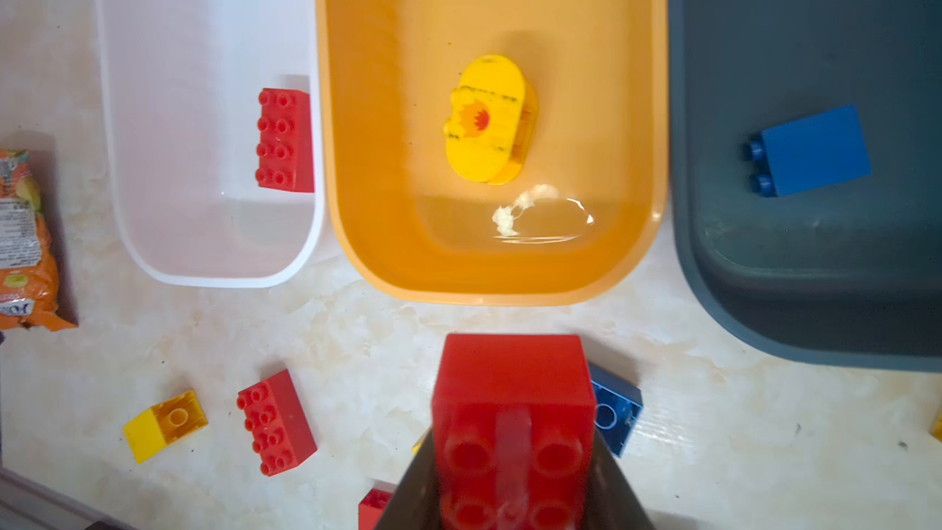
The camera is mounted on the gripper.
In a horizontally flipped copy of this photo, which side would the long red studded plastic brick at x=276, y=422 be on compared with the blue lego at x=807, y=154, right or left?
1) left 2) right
2

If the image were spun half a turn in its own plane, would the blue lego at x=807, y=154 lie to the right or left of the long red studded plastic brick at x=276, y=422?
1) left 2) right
1

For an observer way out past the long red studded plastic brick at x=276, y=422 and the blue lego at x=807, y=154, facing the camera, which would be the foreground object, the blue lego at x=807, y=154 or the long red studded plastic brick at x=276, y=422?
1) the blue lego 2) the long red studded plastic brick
2

